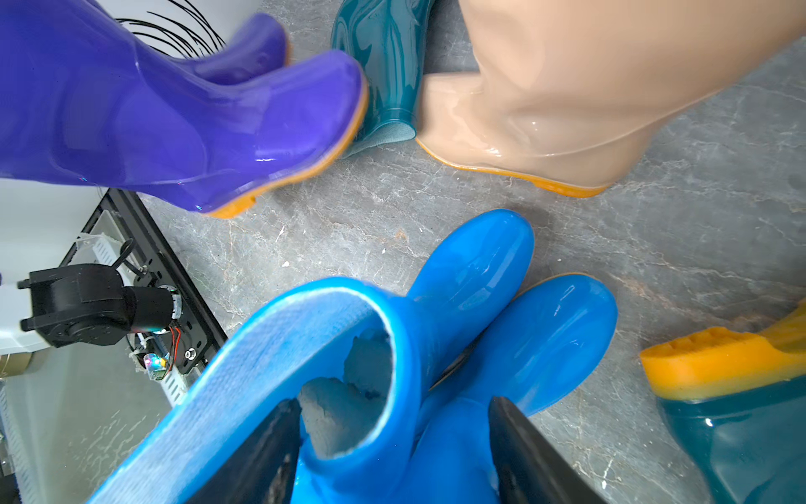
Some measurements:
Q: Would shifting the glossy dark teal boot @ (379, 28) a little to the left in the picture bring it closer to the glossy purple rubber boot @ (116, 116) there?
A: yes
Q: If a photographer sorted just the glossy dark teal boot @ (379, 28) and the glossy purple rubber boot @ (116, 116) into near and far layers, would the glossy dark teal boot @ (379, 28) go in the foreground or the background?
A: the background
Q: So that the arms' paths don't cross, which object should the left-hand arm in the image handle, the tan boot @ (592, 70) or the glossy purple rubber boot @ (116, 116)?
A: the glossy purple rubber boot
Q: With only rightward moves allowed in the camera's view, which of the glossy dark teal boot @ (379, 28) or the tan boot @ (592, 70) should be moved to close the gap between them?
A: the glossy dark teal boot
